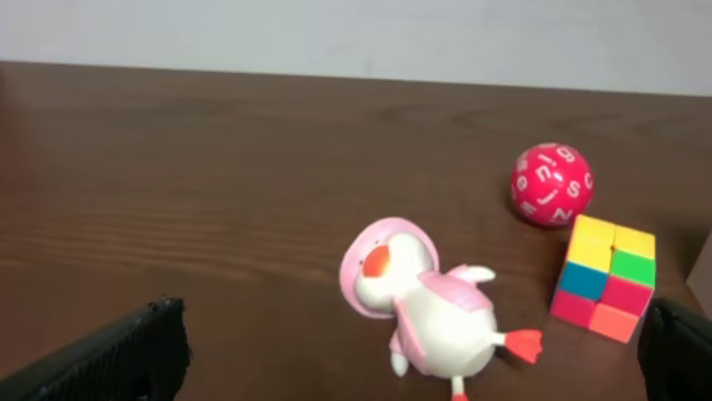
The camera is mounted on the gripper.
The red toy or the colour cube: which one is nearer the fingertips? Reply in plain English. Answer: My pick is the colour cube.
